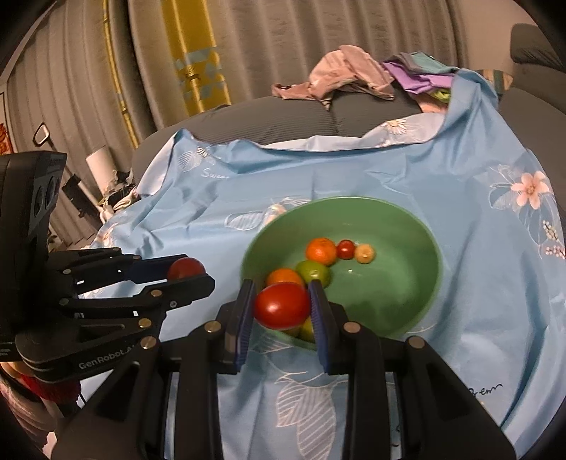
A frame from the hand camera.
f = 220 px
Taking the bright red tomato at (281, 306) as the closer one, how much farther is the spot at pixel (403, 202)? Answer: 26.5 centimeters
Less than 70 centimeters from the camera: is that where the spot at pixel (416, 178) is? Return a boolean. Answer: True
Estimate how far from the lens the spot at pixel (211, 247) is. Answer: 37.5 centimeters
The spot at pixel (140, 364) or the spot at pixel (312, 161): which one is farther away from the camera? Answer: The spot at pixel (312, 161)
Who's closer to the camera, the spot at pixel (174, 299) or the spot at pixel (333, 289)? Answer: The spot at pixel (174, 299)
